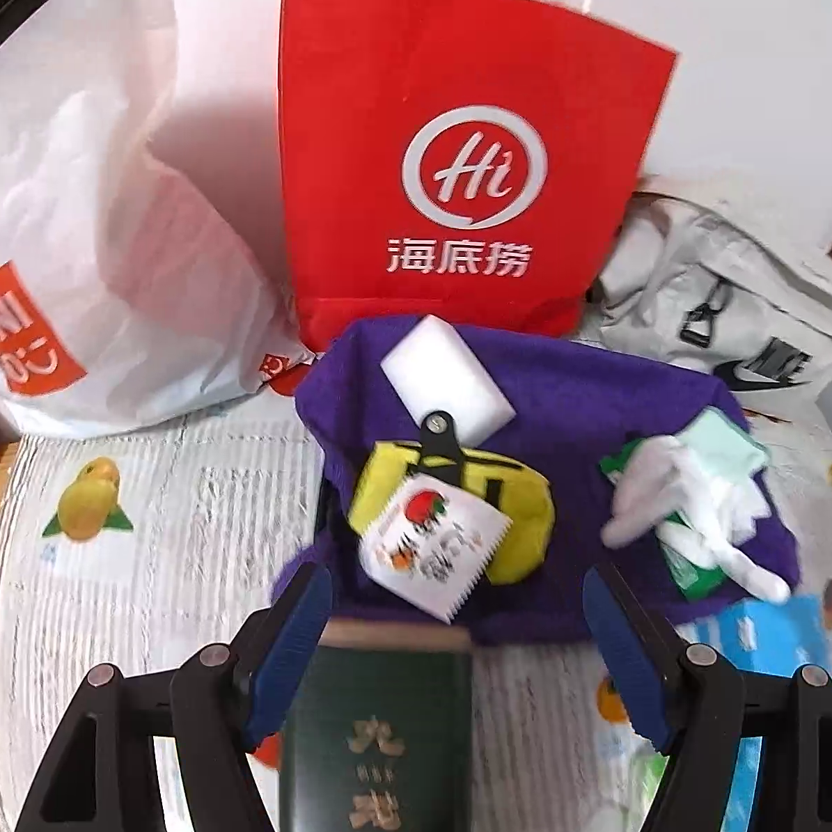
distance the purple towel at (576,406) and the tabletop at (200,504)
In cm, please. The estimated distance from the tabletop to the purple towel is 28.3 centimetres.
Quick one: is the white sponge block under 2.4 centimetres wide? No
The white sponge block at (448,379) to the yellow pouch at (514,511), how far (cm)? Between the white sponge block and the yellow pouch, the distance is 8.9 centimetres.
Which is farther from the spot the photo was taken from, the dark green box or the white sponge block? Of the dark green box and the white sponge block, the one farther from the camera is the white sponge block.
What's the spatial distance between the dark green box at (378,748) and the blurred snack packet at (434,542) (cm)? The distance from the dark green box to the blurred snack packet is 10.5 centimetres.
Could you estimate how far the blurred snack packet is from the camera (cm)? The distance between the lens and the blurred snack packet is 21.3 centimetres.
